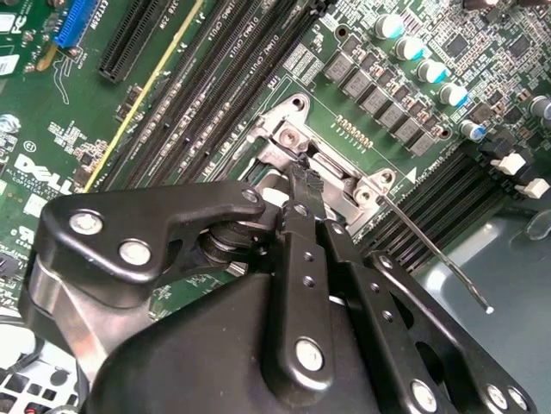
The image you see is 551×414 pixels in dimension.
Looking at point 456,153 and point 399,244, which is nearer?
point 456,153

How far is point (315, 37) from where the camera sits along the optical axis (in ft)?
0.439

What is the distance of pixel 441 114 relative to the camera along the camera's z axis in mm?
151

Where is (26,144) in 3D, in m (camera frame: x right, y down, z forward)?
(-0.110, -0.027, 0.149)

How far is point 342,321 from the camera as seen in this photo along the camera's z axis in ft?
0.284

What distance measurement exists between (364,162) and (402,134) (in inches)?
0.83

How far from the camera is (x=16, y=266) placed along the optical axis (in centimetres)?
17.7

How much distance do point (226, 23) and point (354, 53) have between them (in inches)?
2.02

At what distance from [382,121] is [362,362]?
0.332 ft

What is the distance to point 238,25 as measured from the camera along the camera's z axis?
0.129 m

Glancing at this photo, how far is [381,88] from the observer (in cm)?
14.2

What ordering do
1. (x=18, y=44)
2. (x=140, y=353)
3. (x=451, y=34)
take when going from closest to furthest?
1. (x=140, y=353)
2. (x=18, y=44)
3. (x=451, y=34)

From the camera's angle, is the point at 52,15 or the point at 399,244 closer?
the point at 52,15

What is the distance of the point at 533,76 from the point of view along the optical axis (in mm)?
144

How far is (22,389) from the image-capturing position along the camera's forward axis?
22.3cm

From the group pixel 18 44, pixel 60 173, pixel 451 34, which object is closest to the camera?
pixel 18 44

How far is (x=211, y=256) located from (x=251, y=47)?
0.271 feet

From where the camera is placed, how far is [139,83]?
13.9 cm

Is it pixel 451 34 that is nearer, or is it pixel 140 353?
pixel 140 353

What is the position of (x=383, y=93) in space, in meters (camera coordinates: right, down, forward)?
(0.044, -0.045, 0.138)

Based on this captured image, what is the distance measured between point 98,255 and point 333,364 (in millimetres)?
49

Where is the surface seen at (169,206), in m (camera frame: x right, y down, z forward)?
(-0.027, 0.000, 0.088)

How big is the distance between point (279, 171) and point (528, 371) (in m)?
0.129
